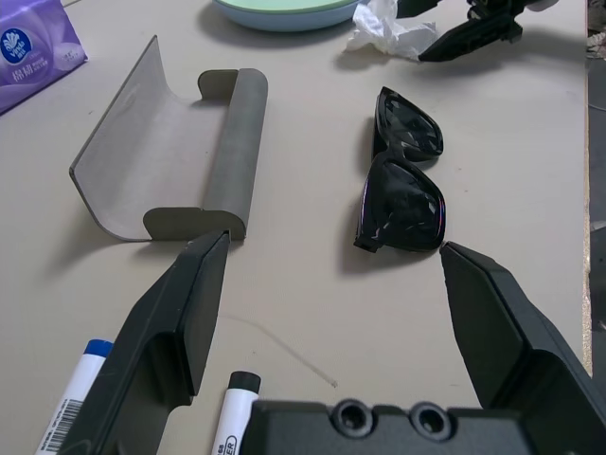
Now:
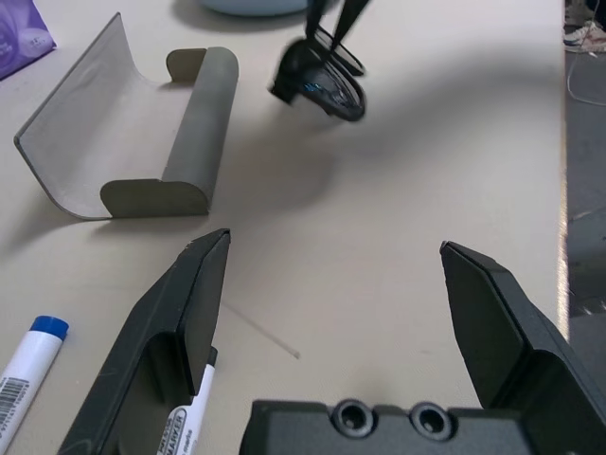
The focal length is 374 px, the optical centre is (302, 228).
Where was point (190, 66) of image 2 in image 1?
[222, 87]
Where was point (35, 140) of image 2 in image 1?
[85, 169]
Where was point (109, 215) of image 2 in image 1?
[149, 237]
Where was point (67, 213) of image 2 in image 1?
[110, 235]
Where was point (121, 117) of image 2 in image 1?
[156, 136]
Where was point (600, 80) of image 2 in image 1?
out of view
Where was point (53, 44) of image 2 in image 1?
[85, 57]
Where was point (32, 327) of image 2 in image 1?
[86, 350]
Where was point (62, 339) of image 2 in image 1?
hidden
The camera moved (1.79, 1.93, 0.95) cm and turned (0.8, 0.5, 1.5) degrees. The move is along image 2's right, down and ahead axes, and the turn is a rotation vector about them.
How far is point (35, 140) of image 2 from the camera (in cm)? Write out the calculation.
In image 1: (85, 169)
Lens distortion: small
Corrected for the turn = (85, 169) rotated by (-0.8, -0.5, -1.5) degrees = (80, 180)
Parallax in x = 80 - 35 = 45 px
Pixels from centre = 80 - 302 = -222 px
Depth = (focal length * move right - pixels from centre * move ahead) / parallax = (374 * 1.79 - (-222) * 0.95) / 45 = (669.46 - (-210.9)) / 45 = 880.36 / 45 = 19.6 cm
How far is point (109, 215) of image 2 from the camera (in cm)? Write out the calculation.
In image 1: (149, 237)
Lens distortion: small
Corrected for the turn = (149, 237) rotated by (-0.8, -0.5, -1.5) degrees = (145, 246)
Parallax in x = 145 - 109 = 36 px
Pixels from centre = 145 - 302 = -157 px
Depth = (focal length * move right - pixels from centre * move ahead) / parallax = (374 * 1.79 - (-157) * 0.95) / 36 = (669.46 - (-149.15)) / 36 = 818.61 / 36 = 22.7 cm
